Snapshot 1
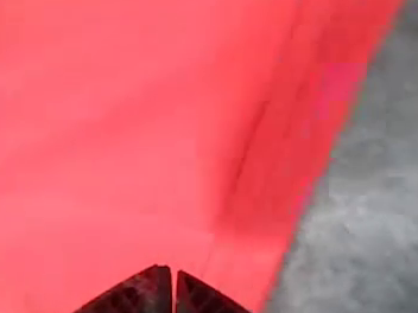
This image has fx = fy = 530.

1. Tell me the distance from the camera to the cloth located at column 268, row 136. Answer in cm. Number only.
12.7
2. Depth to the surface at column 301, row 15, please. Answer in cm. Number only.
10.9
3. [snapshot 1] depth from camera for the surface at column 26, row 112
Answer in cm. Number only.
12.7
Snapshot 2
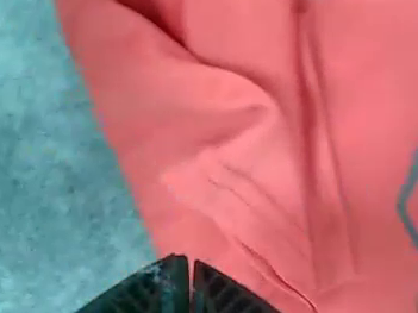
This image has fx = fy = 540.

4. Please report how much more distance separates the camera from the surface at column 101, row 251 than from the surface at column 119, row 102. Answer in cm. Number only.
3.7
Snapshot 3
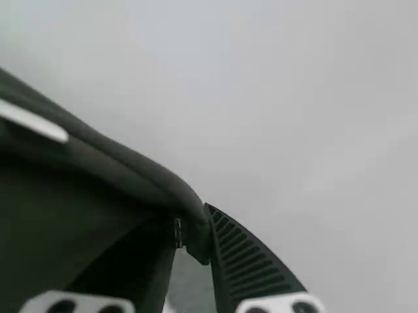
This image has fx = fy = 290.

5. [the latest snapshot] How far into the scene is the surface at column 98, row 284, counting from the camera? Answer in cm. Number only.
8.1
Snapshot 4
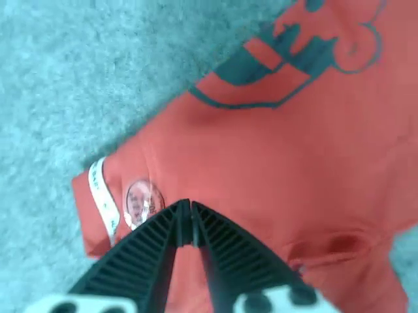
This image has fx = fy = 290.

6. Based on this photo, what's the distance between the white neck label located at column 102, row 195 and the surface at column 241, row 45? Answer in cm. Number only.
12.7
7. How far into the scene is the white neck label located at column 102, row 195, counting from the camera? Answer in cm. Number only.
19.1
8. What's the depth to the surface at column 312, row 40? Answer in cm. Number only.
17.0
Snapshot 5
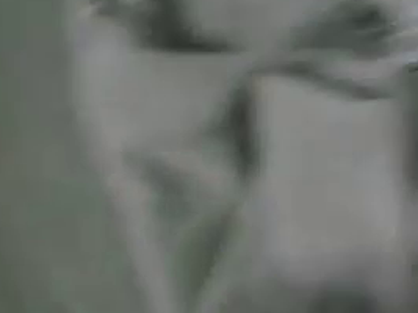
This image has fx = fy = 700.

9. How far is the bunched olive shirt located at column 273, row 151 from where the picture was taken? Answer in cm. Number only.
14.5
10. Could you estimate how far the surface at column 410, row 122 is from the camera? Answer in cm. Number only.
14.1
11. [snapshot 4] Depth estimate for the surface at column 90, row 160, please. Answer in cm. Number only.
19.3
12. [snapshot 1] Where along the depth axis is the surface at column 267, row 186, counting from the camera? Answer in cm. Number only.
13.6
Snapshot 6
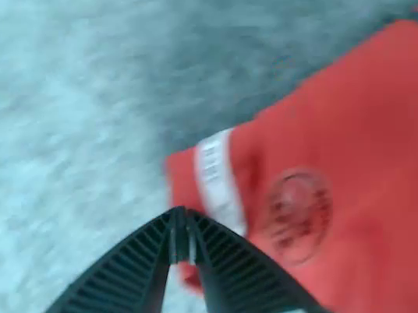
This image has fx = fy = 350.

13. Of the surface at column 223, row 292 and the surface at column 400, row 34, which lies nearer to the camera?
surface at column 223, row 292
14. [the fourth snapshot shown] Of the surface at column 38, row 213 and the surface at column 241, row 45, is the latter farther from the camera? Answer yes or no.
No.
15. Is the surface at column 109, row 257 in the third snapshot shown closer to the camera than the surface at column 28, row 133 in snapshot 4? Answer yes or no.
Yes.
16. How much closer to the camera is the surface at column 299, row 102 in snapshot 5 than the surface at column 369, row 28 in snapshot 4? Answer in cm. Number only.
2.4
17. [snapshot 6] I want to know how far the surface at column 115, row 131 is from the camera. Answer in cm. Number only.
13.9
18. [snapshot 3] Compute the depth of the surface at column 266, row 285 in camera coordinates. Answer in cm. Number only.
8.5
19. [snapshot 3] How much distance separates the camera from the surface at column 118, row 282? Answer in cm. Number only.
8.3
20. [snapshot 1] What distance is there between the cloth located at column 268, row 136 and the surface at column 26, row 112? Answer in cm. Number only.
5.7
